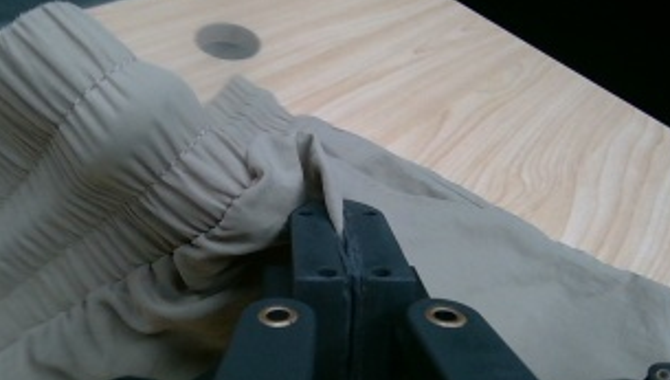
[INFO] the point at (631, 321) depth estimate: 26.3 cm
[INFO] range to the point at (12, 262): 11.9 cm
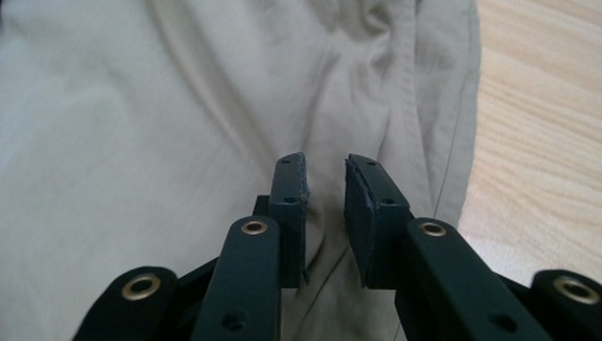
[INFO] the point at (30, 115) depth estimate: 12.9 cm
[INFO] range to the point at (155, 240): 9.8 cm
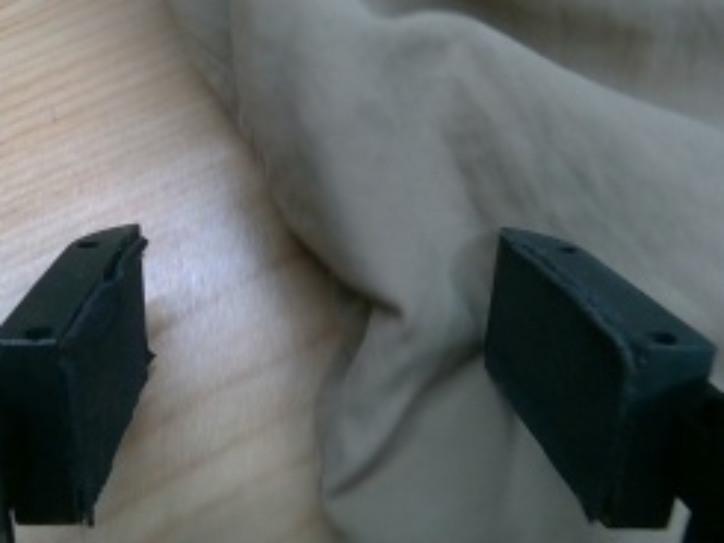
[INFO] the point at (394, 302) depth estimate: 9.6 cm
[INFO] range to the point at (409, 128): 10.8 cm
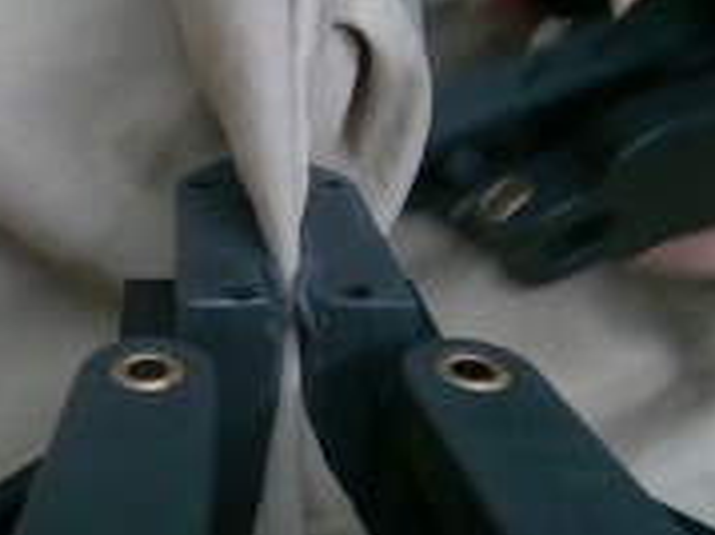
[INFO] the point at (113, 425) depth estimate: 6.4 cm
[INFO] range to the point at (561, 193): 12.6 cm
